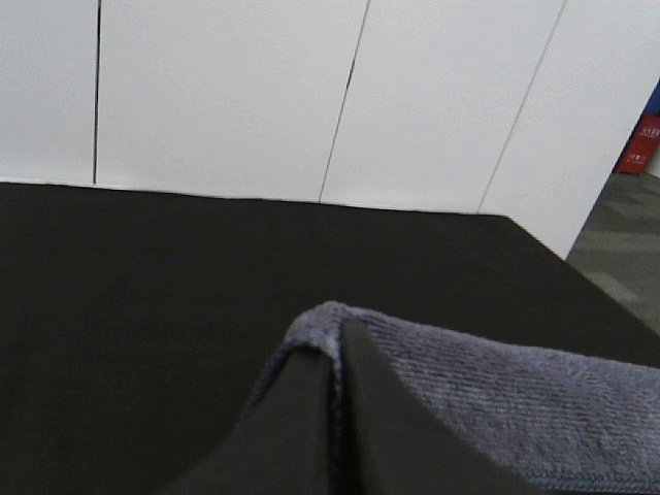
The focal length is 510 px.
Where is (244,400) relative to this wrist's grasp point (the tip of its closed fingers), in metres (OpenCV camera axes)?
(-0.083, 0.143, 0.387)

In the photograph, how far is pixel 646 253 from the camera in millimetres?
3060

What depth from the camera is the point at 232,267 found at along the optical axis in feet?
2.344

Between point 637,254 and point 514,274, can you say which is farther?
point 637,254

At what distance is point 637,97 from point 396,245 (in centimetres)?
64.5

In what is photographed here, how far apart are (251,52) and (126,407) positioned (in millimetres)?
567

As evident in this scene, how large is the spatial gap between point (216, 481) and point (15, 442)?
451 millimetres

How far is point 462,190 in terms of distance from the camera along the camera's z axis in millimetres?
1076

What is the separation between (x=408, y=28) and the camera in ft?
2.862

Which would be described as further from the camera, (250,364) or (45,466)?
(250,364)

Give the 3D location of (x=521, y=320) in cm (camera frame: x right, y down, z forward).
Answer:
(28.6, 14.1, 75.9)

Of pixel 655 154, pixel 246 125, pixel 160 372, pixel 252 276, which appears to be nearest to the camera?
pixel 160 372

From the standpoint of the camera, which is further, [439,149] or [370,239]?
[439,149]

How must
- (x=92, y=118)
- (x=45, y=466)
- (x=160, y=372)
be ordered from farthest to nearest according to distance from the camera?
(x=92, y=118) → (x=160, y=372) → (x=45, y=466)

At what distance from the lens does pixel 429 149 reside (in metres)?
1.003

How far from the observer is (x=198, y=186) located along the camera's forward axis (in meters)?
0.903

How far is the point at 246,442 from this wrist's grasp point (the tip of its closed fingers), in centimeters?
5.1

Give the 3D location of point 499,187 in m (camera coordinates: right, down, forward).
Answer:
(0.369, -0.081, 1.099)

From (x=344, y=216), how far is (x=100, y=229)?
419mm

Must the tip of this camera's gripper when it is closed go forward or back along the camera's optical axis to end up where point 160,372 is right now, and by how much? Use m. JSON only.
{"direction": "forward", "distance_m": 0.395}

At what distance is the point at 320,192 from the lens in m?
0.980

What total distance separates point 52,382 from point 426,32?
2.490 ft

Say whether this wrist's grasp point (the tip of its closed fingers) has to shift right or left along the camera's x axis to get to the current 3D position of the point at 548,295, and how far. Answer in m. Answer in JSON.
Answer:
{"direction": "right", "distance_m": 0.363}

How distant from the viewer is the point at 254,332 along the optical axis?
1.976 feet

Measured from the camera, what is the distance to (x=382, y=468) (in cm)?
6.4

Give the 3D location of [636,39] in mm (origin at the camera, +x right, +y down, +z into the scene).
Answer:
(609, -365, 1012)

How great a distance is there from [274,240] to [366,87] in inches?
12.72
